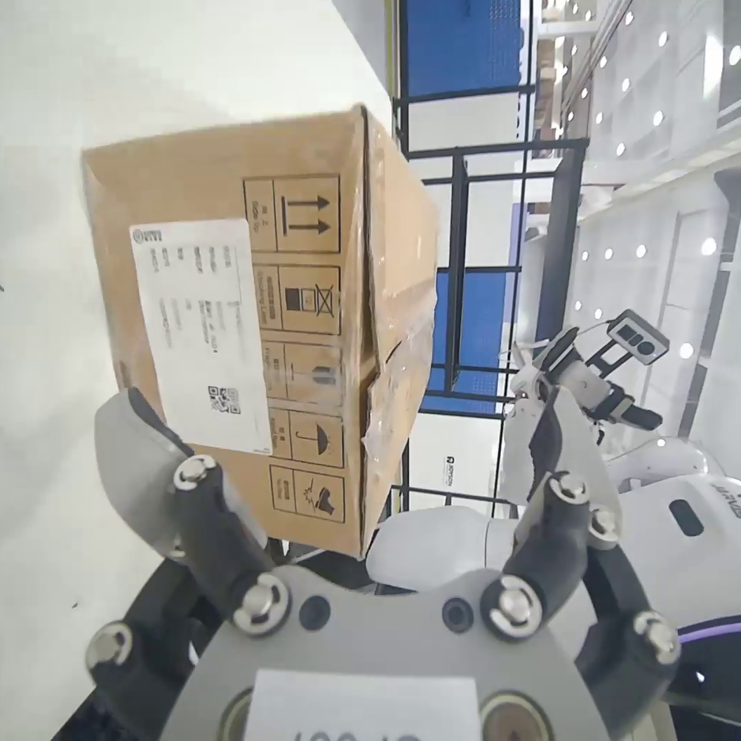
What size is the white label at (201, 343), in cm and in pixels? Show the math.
True size ≈ 13.1 cm
Endpoints: (187, 221), (213, 446)
Apparent size = √((213 - 187)² + (446 - 221)²) = 226 px
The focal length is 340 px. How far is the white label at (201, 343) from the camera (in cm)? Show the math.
Depth = focal length · true size / apparent size = 340 · 13.1 / 226 = 19.7 cm
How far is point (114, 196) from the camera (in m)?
0.170
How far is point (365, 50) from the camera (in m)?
2.103
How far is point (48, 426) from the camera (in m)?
0.166
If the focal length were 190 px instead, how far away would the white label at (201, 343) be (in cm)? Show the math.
Depth = focal length · true size / apparent size = 190 · 13.1 / 226 = 11.0 cm
